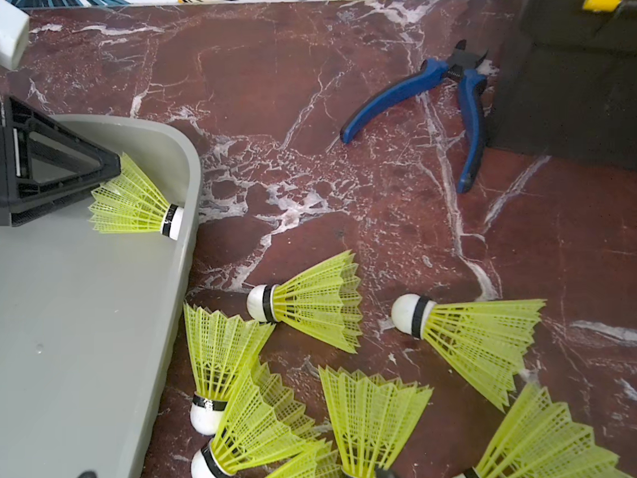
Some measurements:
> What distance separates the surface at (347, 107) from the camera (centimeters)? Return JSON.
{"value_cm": 38.9}
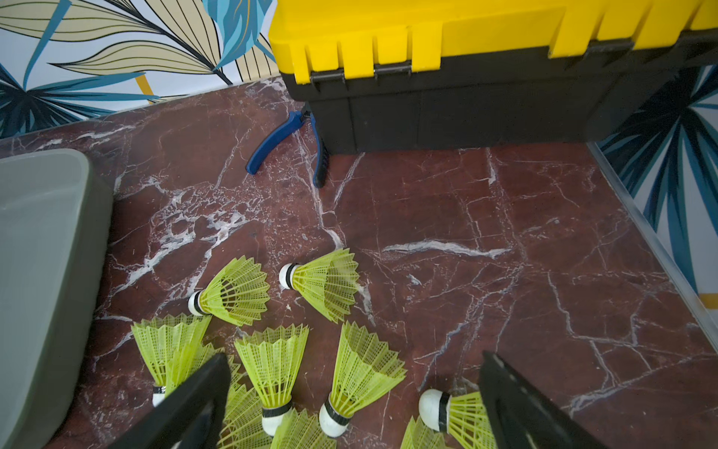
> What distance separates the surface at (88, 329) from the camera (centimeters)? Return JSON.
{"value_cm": 28.6}
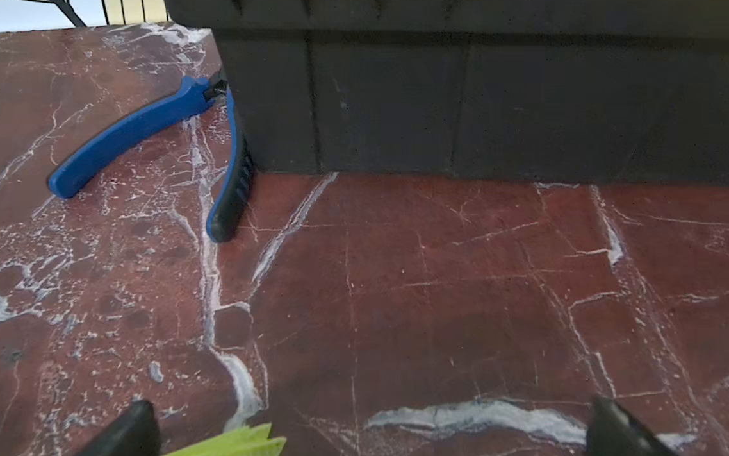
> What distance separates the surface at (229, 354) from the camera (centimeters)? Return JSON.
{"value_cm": 20.4}
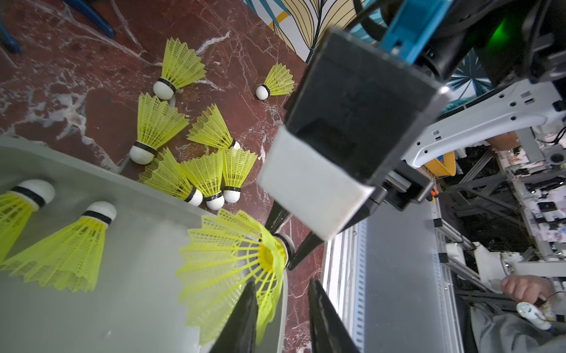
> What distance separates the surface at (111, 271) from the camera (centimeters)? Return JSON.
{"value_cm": 21.9}
